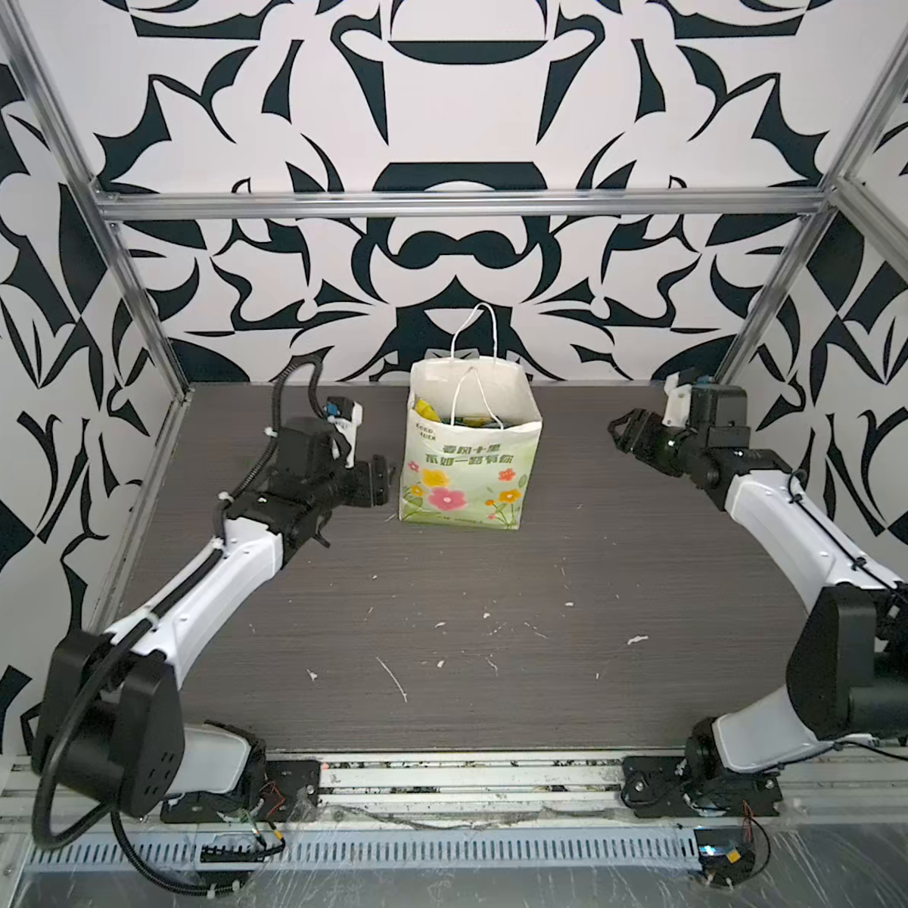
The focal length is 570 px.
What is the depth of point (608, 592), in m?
0.940
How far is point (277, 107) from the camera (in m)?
0.853
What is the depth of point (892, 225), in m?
0.818
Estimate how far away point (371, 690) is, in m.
0.841
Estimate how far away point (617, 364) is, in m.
1.260
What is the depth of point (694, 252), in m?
1.049
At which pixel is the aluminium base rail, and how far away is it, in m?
(889, 786), 0.765 m
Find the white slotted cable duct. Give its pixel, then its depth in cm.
(660, 846), 71.7 cm
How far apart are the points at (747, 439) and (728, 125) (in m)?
0.521
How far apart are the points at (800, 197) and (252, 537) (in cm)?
101.5
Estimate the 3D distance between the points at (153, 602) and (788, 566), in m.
0.572
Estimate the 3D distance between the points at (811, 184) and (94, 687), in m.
1.199
